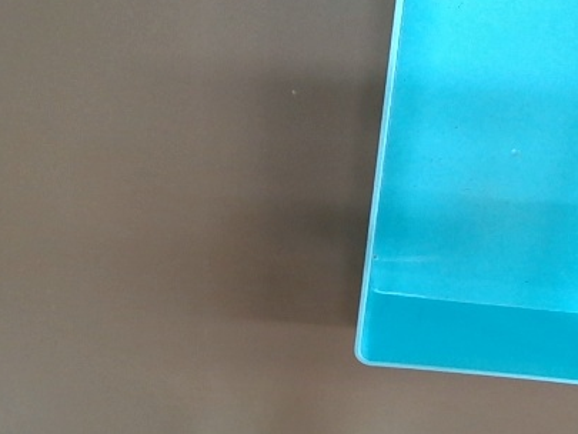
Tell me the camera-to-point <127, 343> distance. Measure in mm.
584 mm
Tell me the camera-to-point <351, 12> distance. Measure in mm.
435 mm
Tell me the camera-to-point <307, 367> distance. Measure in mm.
569 mm
